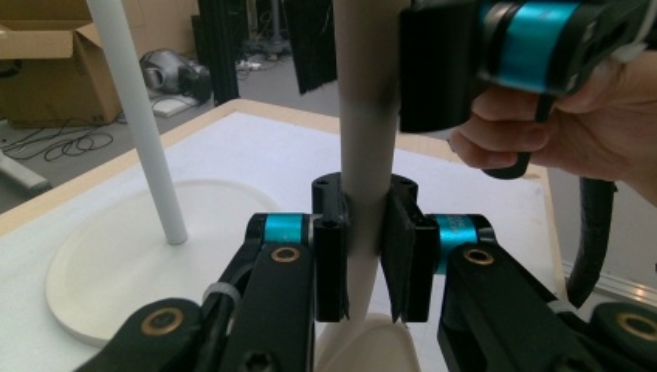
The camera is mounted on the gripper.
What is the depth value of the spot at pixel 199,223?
344 millimeters
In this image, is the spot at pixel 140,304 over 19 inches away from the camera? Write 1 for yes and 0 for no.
0
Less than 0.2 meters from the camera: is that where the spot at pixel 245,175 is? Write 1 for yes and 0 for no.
0
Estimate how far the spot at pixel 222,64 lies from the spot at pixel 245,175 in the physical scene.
1101 millimeters
